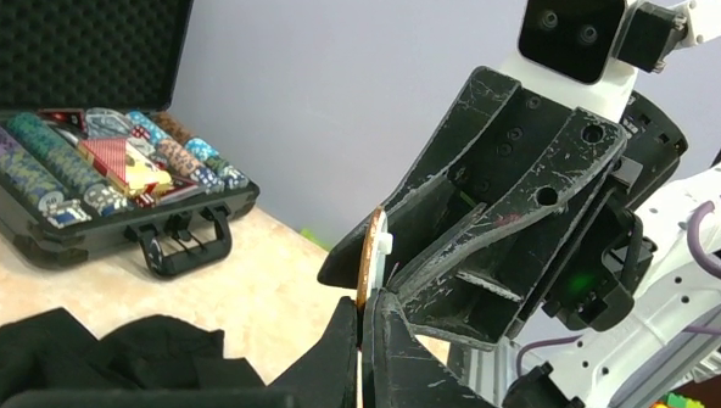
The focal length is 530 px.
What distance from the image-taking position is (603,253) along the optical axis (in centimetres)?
30.1

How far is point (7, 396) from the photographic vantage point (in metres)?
0.355

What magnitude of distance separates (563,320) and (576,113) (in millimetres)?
164

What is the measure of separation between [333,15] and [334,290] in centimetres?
39.5

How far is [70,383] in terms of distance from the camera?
38.3 cm

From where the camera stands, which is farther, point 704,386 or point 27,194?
point 704,386

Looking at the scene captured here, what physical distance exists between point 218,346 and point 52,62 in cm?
41.0

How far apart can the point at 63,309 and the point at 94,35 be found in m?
0.370

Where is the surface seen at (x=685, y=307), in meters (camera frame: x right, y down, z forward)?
(0.303, 0.096, 0.476)

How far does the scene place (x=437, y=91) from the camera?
2.525 ft

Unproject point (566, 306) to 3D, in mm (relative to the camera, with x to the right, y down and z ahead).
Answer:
(126, 63, 315)

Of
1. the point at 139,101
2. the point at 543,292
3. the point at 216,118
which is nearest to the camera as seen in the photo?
the point at 543,292

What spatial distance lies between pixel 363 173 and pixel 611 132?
64.7 cm

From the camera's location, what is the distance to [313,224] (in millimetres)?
880

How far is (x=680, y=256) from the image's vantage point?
0.375m

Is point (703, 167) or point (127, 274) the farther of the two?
point (703, 167)

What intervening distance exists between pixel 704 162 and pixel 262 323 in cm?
62.9

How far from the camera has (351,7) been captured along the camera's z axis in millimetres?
762

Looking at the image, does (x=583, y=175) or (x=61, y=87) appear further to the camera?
(x=61, y=87)

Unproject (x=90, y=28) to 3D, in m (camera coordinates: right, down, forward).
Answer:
(-0.338, -0.219, 0.676)

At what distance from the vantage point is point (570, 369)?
1.696 feet

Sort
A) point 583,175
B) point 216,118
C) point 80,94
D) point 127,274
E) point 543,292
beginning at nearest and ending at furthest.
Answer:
point 583,175 → point 543,292 → point 127,274 → point 80,94 → point 216,118

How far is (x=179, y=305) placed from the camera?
582 mm
